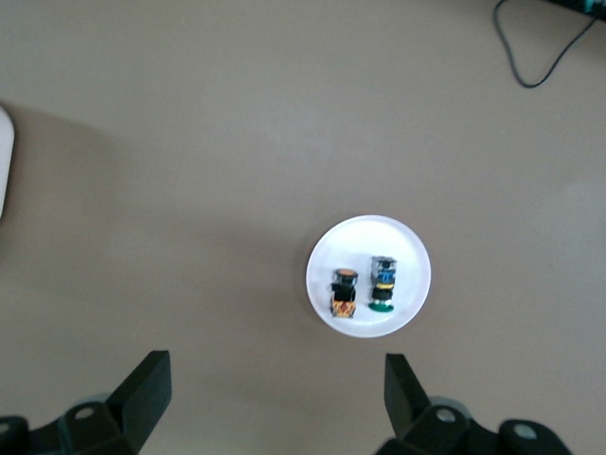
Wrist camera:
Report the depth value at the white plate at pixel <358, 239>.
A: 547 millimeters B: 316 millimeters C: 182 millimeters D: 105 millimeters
A
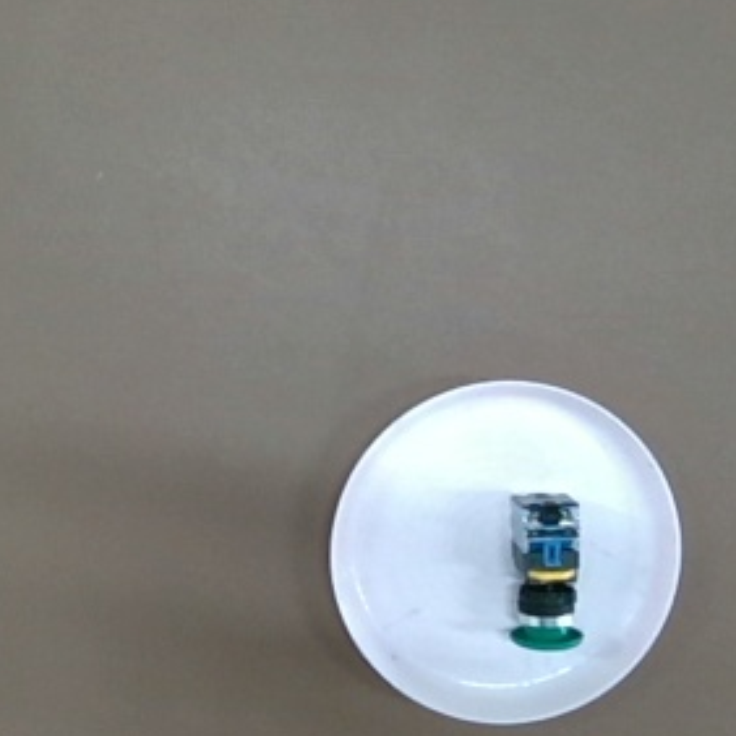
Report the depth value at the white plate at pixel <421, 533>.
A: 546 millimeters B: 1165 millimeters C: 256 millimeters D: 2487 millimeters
A
